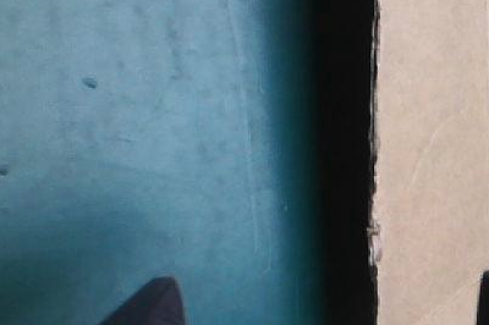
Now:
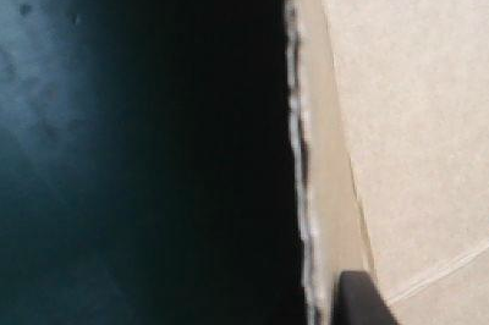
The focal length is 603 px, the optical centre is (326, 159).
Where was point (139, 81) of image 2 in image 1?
out of view
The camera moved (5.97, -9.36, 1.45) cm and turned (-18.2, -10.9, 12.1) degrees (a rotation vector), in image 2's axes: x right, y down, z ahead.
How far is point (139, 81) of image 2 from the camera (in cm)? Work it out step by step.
Match in image 1: out of view, so can't triangulate
Estimated depth ≈ 15.9 cm
